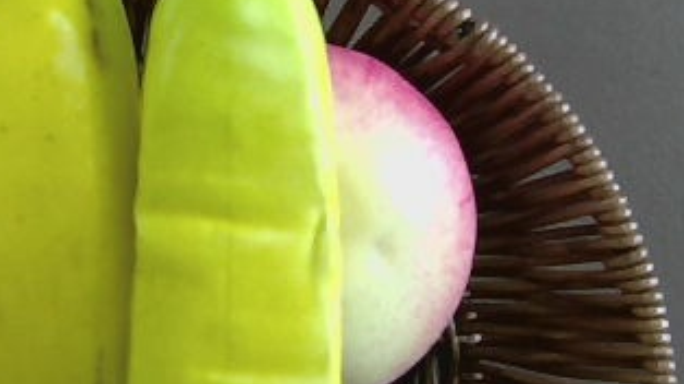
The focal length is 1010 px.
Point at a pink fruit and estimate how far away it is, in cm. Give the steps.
Location: (406, 175)
Opposite edges: (400, 74), (413, 364)
Size in pixels = √((413 - 400)² + (364 - 74)²) = 290 px
Physical size ≈ 6.0 cm
Depth = focal length · physical size / size in pixels = 1010 · 6.0 / 290 = 20.9 cm
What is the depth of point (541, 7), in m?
0.272
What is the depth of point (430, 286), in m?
0.198
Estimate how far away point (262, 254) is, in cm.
15.2
